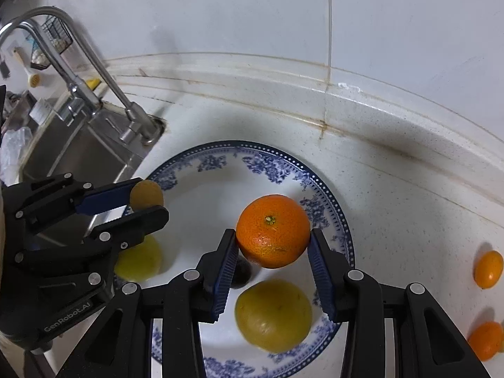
Input: Based on the image, is the big orange at pixel 272,226 more than 5 cm across?
Output: no
Input: Going by the picture alone, is the yellow-green fruit at pixel 272,312 up or down from the yellow fruit at pixel 146,194? One word.
Output: down
Input: In the photo, is the big orange at pixel 272,226 right or left of the yellow fruit at pixel 146,194?
Output: right
Input: Taking the yellow-green fruit at pixel 272,312 as the reference, is the blue-patterned white plate at pixel 208,184 closer or farther from the camera's point of view?
Output: farther
Input: If the robot picked up the yellow-green fruit at pixel 272,312, which way would it have to carry it in the image to reach the blue-patterned white plate at pixel 208,184, down or up?
Output: up
Input: To get the yellow fruit at pixel 146,194 over to the yellow-green fruit at pixel 272,312, would it have to go right or left in the image?
Output: right
Input: In this wrist-camera image, is the blue-patterned white plate at pixel 208,184 closer to the camera than the yellow fruit at pixel 146,194 or farther from it?
Output: farther
